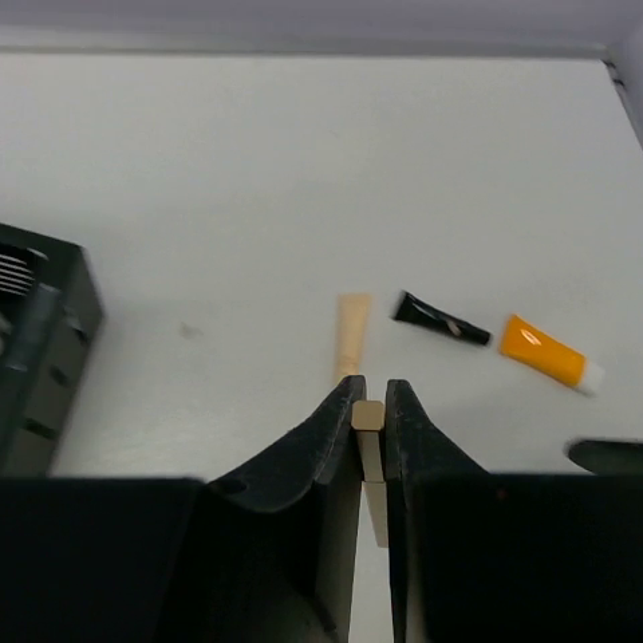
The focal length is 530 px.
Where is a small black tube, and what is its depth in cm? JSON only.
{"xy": [411, 311], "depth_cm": 47.8}
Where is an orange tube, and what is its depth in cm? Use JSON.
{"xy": [525, 342], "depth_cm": 51.4}
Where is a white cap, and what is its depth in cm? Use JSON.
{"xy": [594, 374], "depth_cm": 53.9}
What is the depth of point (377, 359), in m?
0.47
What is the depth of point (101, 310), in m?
0.37
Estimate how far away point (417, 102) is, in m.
0.57
